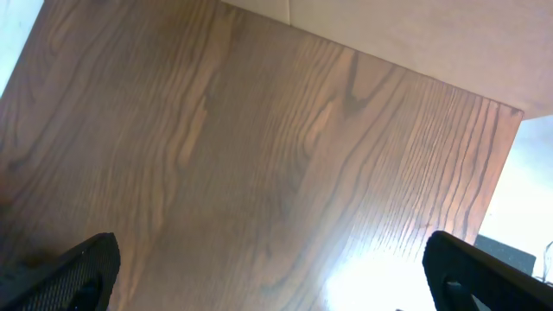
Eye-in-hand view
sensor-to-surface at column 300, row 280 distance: 42.5 centimetres
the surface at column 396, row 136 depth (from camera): 42.9 centimetres
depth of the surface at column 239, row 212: 43.9 centimetres
